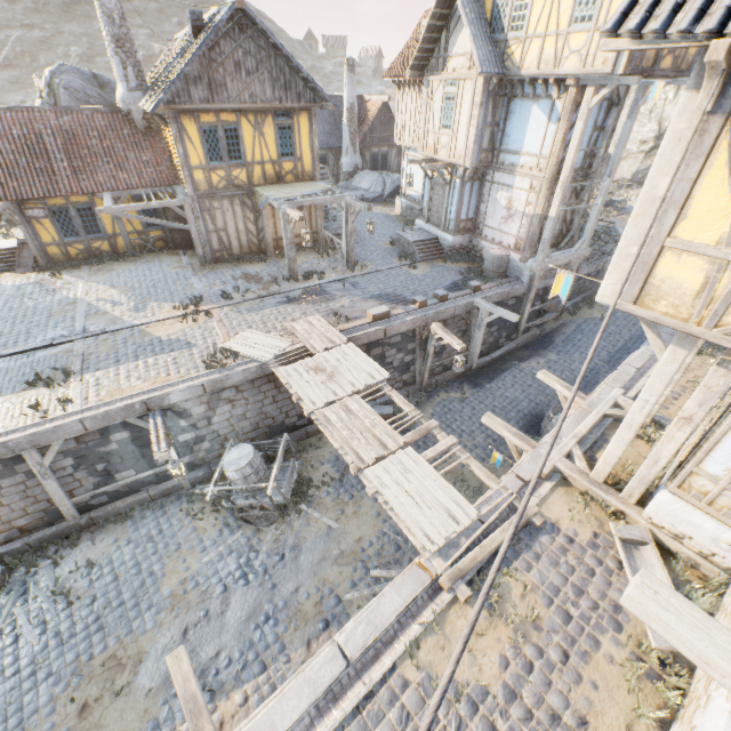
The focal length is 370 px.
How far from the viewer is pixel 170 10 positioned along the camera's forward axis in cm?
7631

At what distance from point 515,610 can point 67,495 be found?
1104 cm

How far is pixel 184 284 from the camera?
15.2 meters

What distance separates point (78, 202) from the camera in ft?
51.7

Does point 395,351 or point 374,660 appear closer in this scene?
point 374,660

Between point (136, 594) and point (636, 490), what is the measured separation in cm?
1129

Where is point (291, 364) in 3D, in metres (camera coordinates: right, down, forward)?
(-2.11, -0.02, 10.47)

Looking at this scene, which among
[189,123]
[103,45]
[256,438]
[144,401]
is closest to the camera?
[144,401]

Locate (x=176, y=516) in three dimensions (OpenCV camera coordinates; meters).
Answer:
(-5.43, 4.35, 10.50)

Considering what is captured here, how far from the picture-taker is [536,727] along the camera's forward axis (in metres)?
4.73

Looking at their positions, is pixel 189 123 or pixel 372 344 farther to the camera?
pixel 189 123

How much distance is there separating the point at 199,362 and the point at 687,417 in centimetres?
1129

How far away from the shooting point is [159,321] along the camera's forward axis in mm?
12797

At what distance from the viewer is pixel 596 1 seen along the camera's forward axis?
10289 mm

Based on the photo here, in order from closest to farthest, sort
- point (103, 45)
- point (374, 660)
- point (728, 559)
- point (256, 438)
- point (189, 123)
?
point (374, 660) < point (728, 559) < point (256, 438) < point (189, 123) < point (103, 45)

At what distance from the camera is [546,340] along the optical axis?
55.7ft

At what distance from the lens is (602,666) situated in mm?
5230

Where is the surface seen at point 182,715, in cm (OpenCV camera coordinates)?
(-360, 688, 718)

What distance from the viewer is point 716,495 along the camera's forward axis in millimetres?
5840

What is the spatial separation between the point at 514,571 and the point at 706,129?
6.36 meters

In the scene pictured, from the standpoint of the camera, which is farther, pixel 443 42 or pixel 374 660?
pixel 443 42

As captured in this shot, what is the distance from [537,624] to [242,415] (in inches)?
355

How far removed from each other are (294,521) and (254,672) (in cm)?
339
